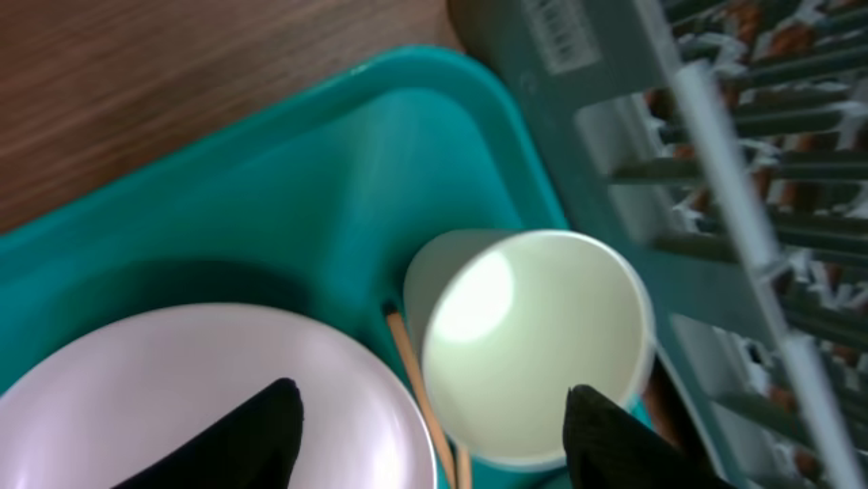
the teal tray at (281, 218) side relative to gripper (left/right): left
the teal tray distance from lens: 0.19 m
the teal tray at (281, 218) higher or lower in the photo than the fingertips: higher
